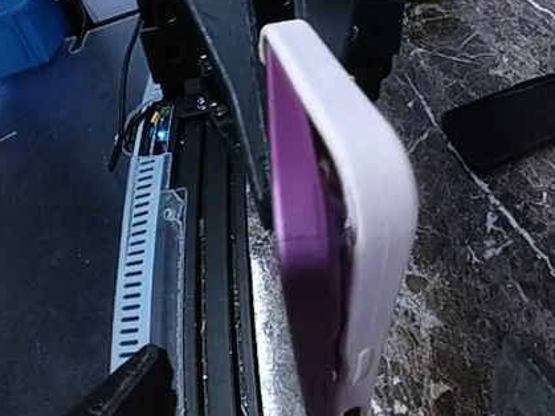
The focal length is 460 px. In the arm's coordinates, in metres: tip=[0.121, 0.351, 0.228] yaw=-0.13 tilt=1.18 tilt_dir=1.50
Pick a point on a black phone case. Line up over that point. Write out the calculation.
Black phone case: pixel (535, 85)
Where the gripper would land: (335, 373)
Offset right in the image ~ 0.183 m
Offset up in the image ~ 0.316 m
Image right, in the arm's axes = (cos(yaw), sin(yaw)) = (cos(-0.13), sin(-0.13)) = (0.992, -0.130)
Image up, in the arm's axes = (-sin(yaw), cos(yaw)) = (0.130, 0.992)
Move = offset right * image right + offset up * image up = 0.183 * (0.992, -0.130) + 0.316 * (0.130, 0.992) = (0.223, 0.290) m
Goal = tip + move = (0.121, 0.351) + (0.223, 0.290) = (0.344, 0.641) m
Distance to move = sqrt(0.223**2 + 0.290**2) = 0.366 m
Lined up before moving (within 0.02 m)? 0.366 >= 0.02, so no
